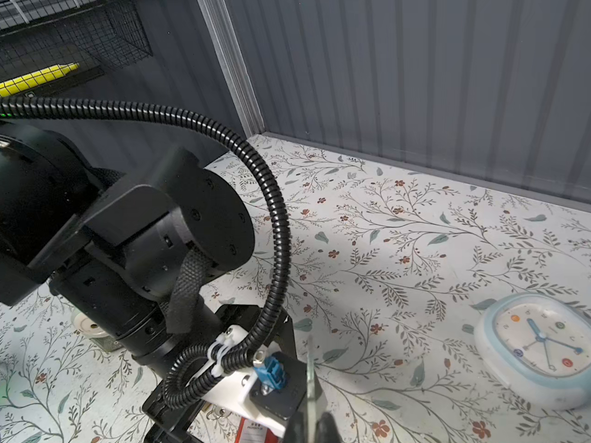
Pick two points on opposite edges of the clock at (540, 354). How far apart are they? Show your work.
Actual size ~ 10.1 cm
Edges: (515, 393), (572, 308)
Size in the image = sqrt((572 - 515)**2 + (393 - 308)**2) = 102 px
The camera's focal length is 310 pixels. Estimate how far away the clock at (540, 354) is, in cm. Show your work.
Depth = focal length * actual size / size in the image = 310 * 10.1 / 102 = 30.7 cm
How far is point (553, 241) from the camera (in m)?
0.405
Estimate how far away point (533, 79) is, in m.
0.420
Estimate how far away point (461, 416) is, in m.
0.295
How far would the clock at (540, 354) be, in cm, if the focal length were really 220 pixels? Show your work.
Depth = focal length * actual size / size in the image = 220 * 10.1 / 102 = 21.8 cm
